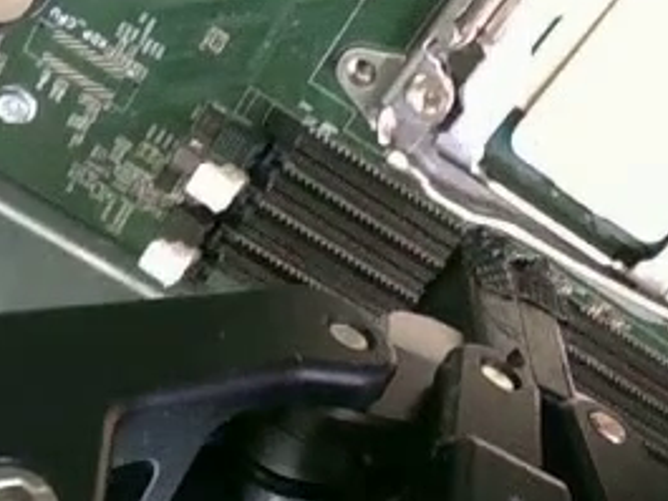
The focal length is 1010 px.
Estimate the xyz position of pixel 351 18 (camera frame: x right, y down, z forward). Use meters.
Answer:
(0.004, -0.042, 0.190)

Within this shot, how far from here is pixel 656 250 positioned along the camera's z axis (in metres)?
0.198

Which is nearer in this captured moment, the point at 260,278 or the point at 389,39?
the point at 389,39

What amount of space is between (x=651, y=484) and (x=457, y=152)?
0.093 metres

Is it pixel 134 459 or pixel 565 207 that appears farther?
pixel 565 207

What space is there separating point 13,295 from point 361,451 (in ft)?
0.359

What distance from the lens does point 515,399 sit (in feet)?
0.385

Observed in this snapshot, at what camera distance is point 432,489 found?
94mm

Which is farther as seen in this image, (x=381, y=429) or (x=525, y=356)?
(x=525, y=356)

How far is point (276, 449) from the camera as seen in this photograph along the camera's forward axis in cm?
10.5

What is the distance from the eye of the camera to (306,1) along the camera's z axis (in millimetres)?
189

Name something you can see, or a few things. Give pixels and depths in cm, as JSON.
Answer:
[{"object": "cpu cover", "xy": [452, 64], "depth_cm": 18.6}]

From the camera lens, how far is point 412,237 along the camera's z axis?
0.208 metres

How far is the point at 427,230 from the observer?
20.7cm

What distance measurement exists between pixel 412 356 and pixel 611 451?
0.027m

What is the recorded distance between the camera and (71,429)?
8.0 centimetres

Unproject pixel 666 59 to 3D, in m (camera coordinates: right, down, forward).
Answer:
(0.059, -0.034, 0.177)

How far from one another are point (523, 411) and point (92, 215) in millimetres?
129
